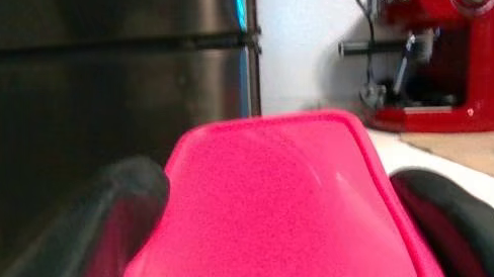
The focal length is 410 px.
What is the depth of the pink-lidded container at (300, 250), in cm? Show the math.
Physical span ~ 5.7 cm
Edge pixels: (141, 250), (428, 250)
Span in pixels = 428 - 141 = 287 px
Distance = focal length * physical span / span in pixels = 410 * 5.7 / 287 = 8.1 cm
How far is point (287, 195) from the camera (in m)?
0.10
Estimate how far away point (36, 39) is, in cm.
30.1
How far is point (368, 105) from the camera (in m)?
0.72
